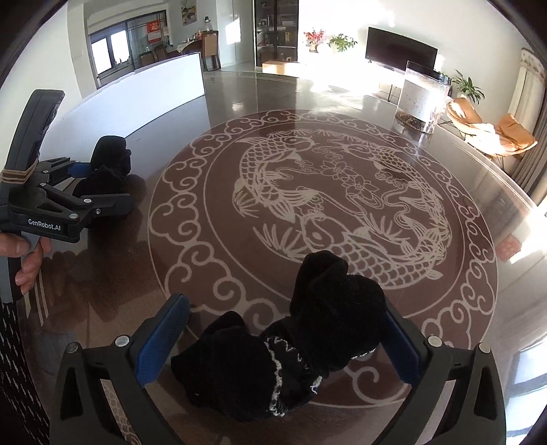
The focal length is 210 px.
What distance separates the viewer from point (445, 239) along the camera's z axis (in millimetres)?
141

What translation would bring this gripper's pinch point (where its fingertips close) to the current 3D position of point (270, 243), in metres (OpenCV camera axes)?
(-0.005, -0.031, 0.011)

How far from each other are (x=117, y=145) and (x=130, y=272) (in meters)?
0.14

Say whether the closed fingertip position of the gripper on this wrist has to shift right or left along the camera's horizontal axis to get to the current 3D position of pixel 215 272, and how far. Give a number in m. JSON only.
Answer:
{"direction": "left", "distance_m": 0.040}

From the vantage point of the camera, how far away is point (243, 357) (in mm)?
69

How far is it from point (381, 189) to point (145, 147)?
296 millimetres

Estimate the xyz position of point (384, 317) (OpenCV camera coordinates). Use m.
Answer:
(0.050, 0.038, 0.083)

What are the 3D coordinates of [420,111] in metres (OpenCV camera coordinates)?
(0.242, -0.208, 0.248)

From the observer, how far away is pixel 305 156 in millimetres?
200

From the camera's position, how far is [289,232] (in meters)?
0.14

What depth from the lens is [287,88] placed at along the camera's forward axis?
14.40 inches

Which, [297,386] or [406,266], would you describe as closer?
[297,386]

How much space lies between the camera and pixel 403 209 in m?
0.16

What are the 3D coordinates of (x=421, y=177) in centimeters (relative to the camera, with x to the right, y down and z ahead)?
(16.3, -6.4, 19.0)

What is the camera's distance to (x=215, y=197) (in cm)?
16.7

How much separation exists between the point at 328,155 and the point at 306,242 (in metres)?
0.11

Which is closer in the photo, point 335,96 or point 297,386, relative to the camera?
point 297,386

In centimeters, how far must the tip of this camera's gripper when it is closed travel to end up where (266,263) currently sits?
2.1

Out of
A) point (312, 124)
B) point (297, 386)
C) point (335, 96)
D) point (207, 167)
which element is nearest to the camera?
point (297, 386)

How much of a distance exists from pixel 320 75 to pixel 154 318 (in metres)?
3.17

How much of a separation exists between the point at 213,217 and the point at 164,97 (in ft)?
1.04

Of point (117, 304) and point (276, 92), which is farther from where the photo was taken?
point (276, 92)

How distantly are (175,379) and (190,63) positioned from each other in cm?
47.0

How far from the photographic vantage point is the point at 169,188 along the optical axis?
6.94 inches

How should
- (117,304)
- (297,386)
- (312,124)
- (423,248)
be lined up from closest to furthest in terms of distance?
(297,386) → (117,304) → (423,248) → (312,124)

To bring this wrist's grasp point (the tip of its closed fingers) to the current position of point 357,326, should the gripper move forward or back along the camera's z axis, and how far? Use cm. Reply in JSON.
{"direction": "back", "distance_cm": 5.0}

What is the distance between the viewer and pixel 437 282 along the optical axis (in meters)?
0.12
